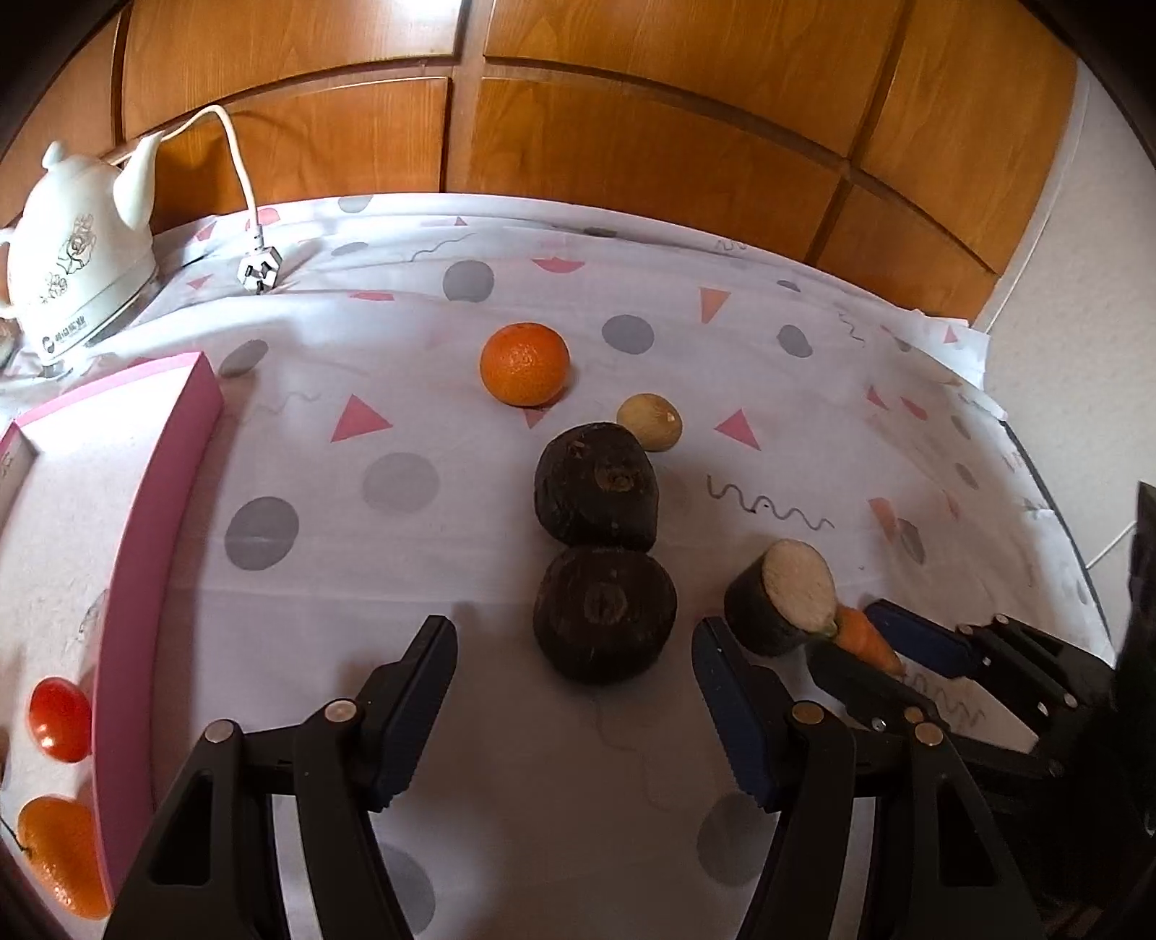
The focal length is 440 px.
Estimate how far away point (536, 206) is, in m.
0.324
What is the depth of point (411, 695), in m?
0.083
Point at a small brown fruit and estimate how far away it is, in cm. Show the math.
Pixel: (649, 421)
Opposite edges: (629, 397), (675, 444)
Span in the image = sqrt((675 - 629)^2 + (444 - 397)^2) = 66 px
True span ≈ 2.8 cm
Distance from the camera = focal length * true span / span in the image = 440 * 2.8 / 66 = 18.7 cm
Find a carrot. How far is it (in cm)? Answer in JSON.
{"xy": [865, 638], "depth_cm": 13.7}
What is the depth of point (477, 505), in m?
0.159
